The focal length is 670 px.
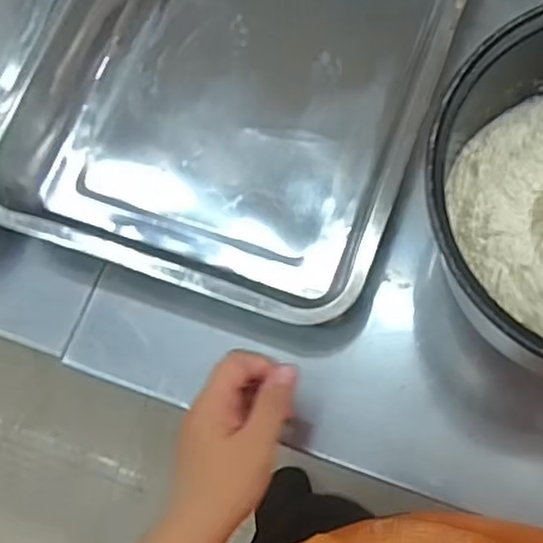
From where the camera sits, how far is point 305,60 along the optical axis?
554 mm

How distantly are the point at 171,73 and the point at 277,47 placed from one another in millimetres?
86

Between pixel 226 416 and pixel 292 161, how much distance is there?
221 millimetres

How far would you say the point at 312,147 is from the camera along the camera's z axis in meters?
0.530

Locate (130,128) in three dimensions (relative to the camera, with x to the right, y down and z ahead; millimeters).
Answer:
(-103, -108, 559)

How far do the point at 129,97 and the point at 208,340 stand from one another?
0.207 m

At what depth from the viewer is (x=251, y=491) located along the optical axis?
380 mm

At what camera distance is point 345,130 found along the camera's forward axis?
529 millimetres

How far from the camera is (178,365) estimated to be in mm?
491

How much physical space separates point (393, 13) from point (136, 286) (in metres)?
0.297

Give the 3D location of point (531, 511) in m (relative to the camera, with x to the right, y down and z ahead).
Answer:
(0.176, 0.163, 0.418)

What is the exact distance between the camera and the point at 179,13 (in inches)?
23.08

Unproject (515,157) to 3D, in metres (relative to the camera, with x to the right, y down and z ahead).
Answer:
(0.165, -0.077, 0.441)

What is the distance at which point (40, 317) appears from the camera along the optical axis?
20.59 inches

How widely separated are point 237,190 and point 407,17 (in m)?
0.198

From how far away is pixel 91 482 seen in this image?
1447 mm

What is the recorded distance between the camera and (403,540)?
1.109 ft
